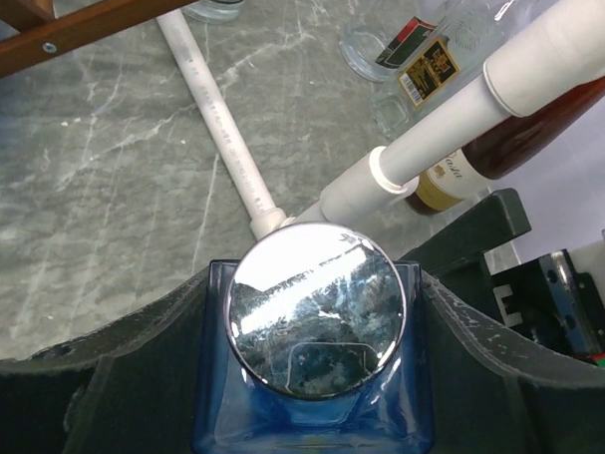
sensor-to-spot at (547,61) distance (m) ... 0.169
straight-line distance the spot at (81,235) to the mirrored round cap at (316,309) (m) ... 0.291
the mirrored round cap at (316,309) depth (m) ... 0.104
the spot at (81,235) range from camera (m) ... 0.340
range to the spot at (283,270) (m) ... 0.108
